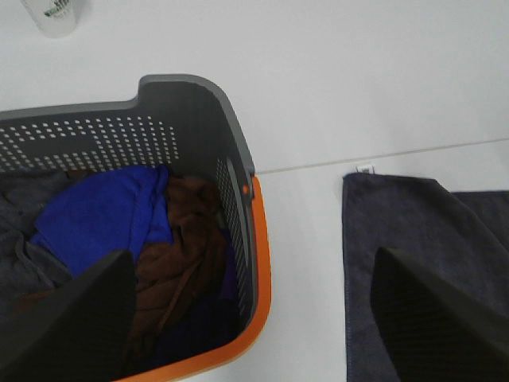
(1) Operator check: the basket at pixel column 179, row 123 left or right of TCP?
Solution: left
(2) Along the approach direction, how far is the basket at pixel column 179, row 123 past the fingertips (m)?
Solution: 0.317 metres
